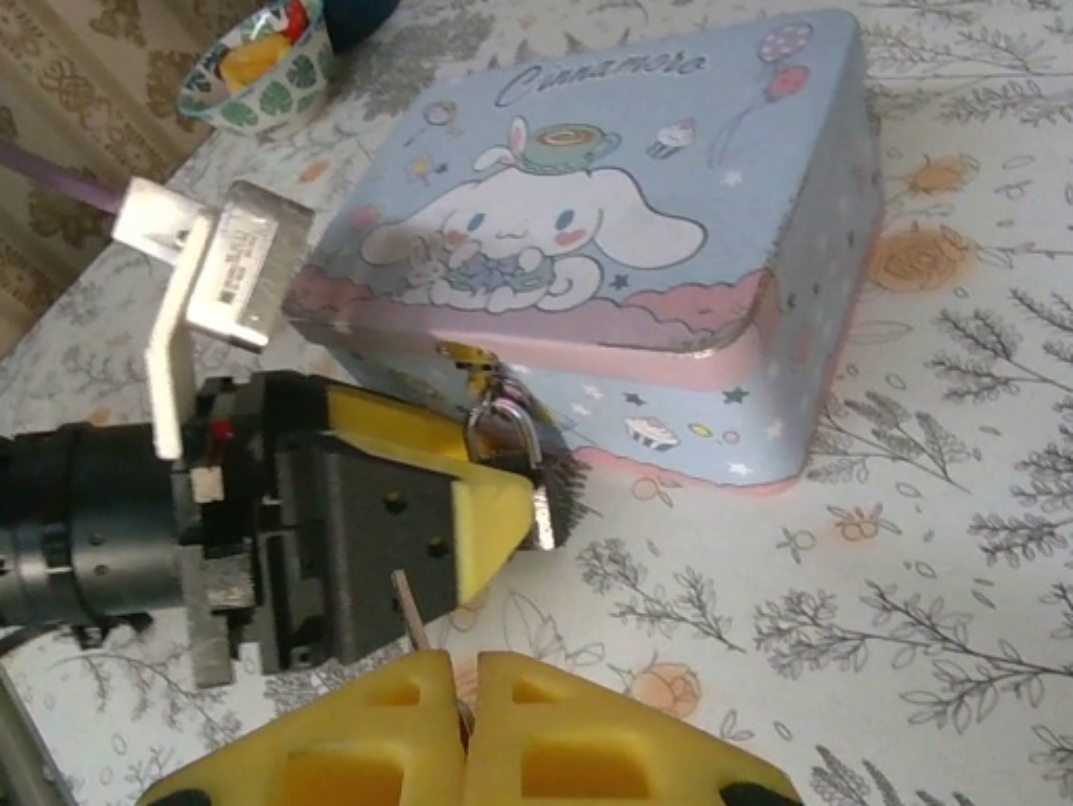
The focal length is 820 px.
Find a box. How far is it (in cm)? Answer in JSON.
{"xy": [641, 220], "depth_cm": 22.9}
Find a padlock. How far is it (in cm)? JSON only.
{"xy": [528, 461], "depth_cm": 26.7}
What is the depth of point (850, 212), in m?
0.244
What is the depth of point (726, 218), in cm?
21.3
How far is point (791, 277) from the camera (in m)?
0.210
